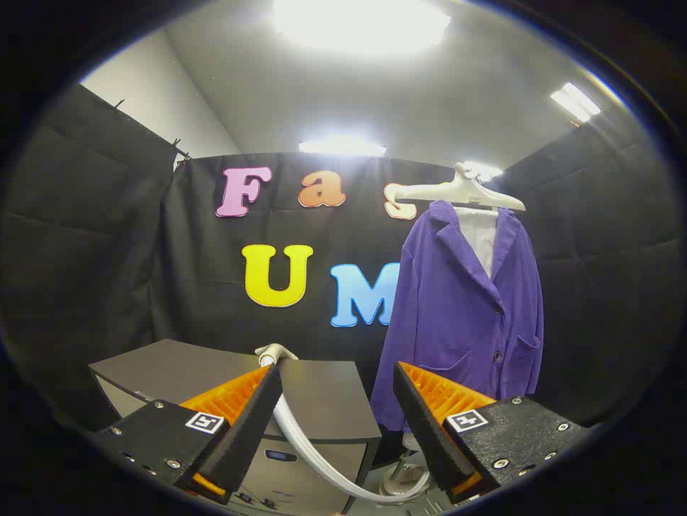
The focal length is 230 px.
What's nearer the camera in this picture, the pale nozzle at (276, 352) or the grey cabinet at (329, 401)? The grey cabinet
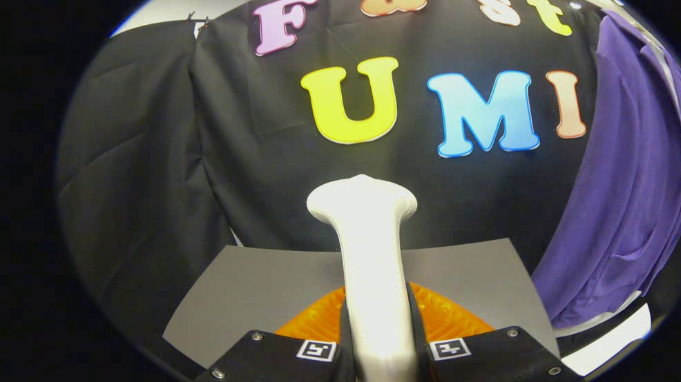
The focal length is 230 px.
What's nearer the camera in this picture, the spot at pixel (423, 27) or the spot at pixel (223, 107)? The spot at pixel (423, 27)
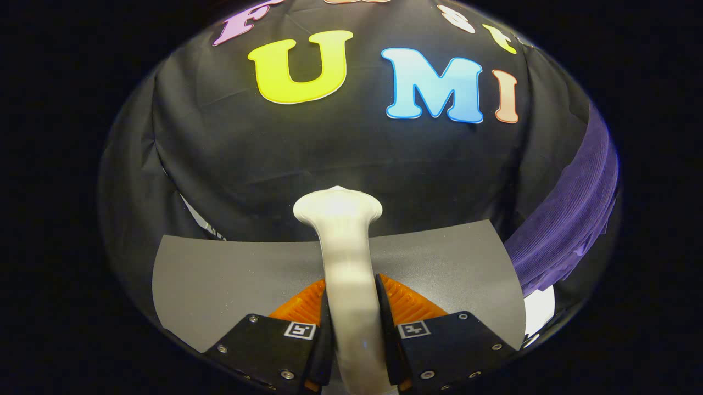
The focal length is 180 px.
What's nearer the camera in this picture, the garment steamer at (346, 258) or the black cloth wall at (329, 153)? The garment steamer
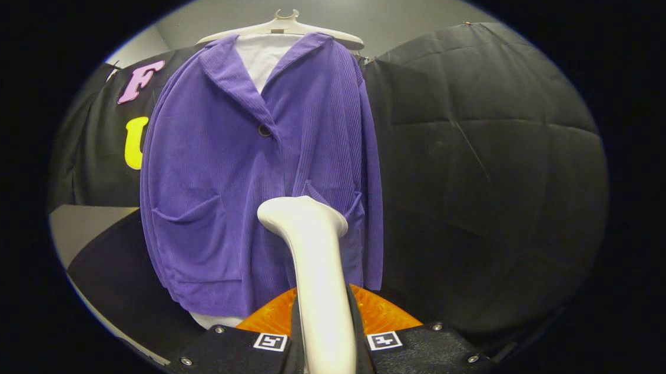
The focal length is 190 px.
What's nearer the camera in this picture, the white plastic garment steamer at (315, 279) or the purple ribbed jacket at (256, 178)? The white plastic garment steamer
